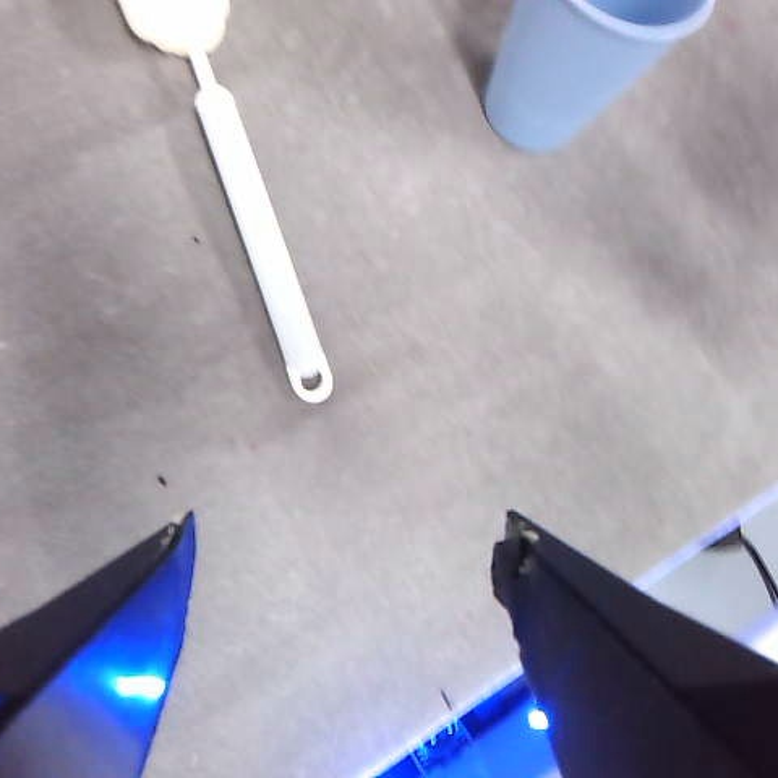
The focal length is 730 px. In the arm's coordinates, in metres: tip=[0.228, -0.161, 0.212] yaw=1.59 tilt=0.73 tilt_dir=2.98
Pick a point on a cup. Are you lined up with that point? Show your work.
Cup: pixel (581, 67)
Spot straight below the gripper: (276, 612)
Error right in the image ≈ 0.123 m
Error up in the image ≈ 0.230 m
Image right, in the arm's axes = (cos(yaw), sin(yaw)) = (cos(1.59), sin(1.59)) = (-0.019, 1.000)
Image up, in the arm's axes = (-sin(yaw), cos(yaw)) = (-1.000, -0.019)
Move = error right * image right + error up * image up = 0.123 * (-0.019, 1.000) + 0.230 * (-1.000, -0.019) = (-0.232, 0.119) m
Target = tip + move = (0.228, -0.161) + (-0.232, 0.119) = (-0.004, -0.042) m
Length of the move = sqrt((-0.232)^2 + 0.119^2) = 0.261 m
Lined up (within 0.02 m)? 0.261 >= 0.02, so no
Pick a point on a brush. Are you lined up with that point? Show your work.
Brush: pixel (258, 227)
Spot straight below the gripper: (276, 612)
Error right in the image ≈ -0.015 m
Error up in the image ≈ 0.185 m
Image right, in the arm's axes = (cos(yaw), sin(yaw)) = (cos(1.59), sin(1.59)) = (-0.019, 1.000)
Image up, in the arm's axes = (-sin(yaw), cos(yaw)) = (-1.000, -0.019)
Move = error right * image right + error up * image up = -0.015 * (-0.019, 1.000) + 0.185 * (-1.000, -0.019) = (-0.185, -0.019) m
Target = tip + move = (0.228, -0.161) + (-0.185, -0.019) = (0.043, -0.180) m
Length of the move = sqrt((-0.185)^2 + (-0.019)^2) = 0.186 m
Lined up (within 0.02 m)? 0.186 >= 0.02, so no
